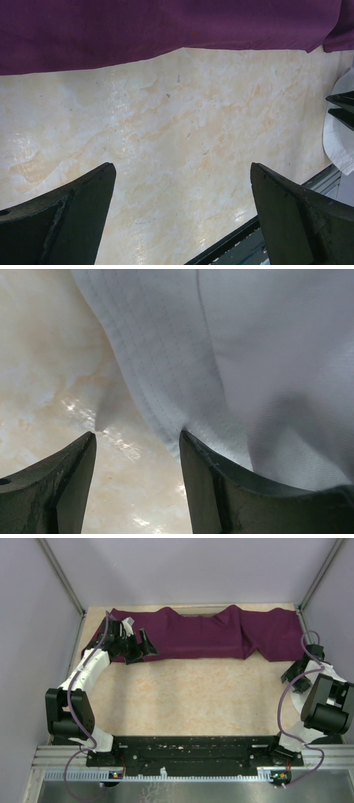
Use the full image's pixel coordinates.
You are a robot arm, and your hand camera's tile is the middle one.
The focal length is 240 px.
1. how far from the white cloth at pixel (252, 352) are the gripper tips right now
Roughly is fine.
Around 0.08m to the white cloth at pixel (252, 352).
